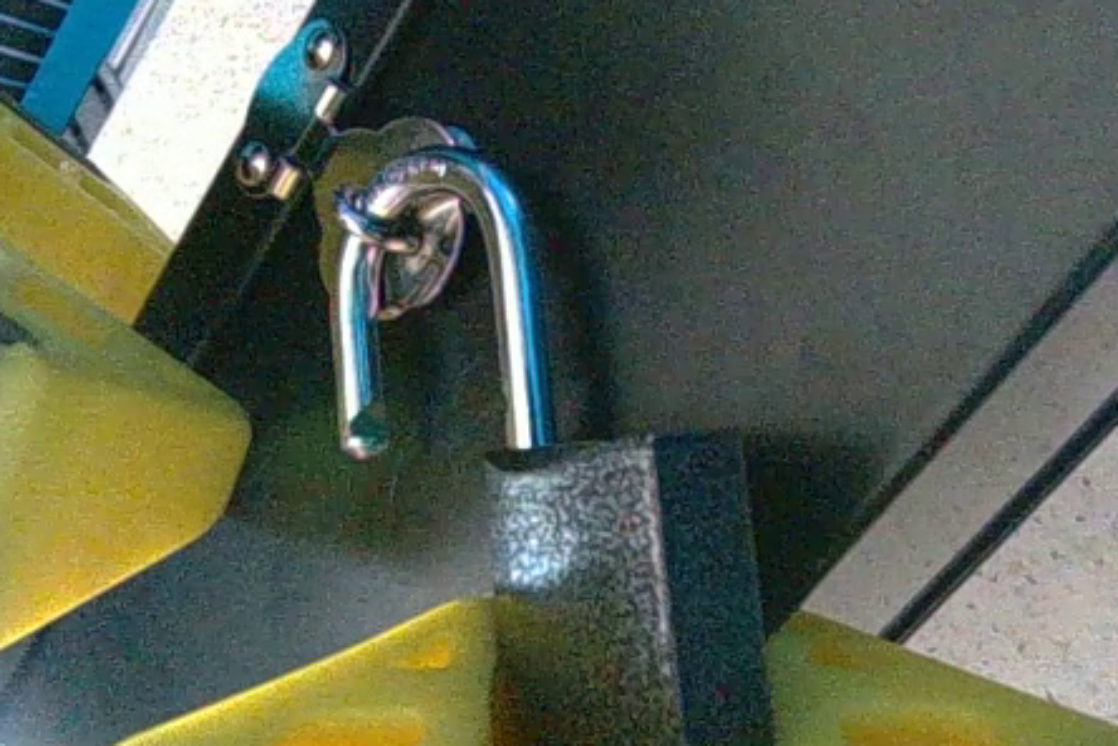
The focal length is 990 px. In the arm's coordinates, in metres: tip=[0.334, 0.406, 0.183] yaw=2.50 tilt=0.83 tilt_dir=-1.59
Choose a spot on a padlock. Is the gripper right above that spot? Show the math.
Padlock: pixel (635, 706)
Spot straight below the gripper: (1009, 539)
Offset right in the image ~ 0.015 m (measured parallel to the ground, though from here the point appears left of the landing spot)
Offset up in the image ~ 0.001 m
Image right, in the arm's axes = (cos(yaw), sin(yaw)) = (cos(2.50), sin(2.50)) = (-0.801, 0.598)
Image up, in the arm's axes = (-sin(yaw), cos(yaw)) = (-0.598, -0.801)
Move = offset right * image right + offset up * image up = 0.015 * (-0.801, 0.598) + 0.001 * (-0.598, -0.801) = (-0.013, 0.008) m
New position = tip + move = (0.334, 0.406) + (-0.013, 0.008) = (0.321, 0.414) m
Distance to move = sqrt((-0.013)**2 + 0.008**2) = 0.015 m
Lined up (within 0.02 m)? 0.015 < 0.02, so yes
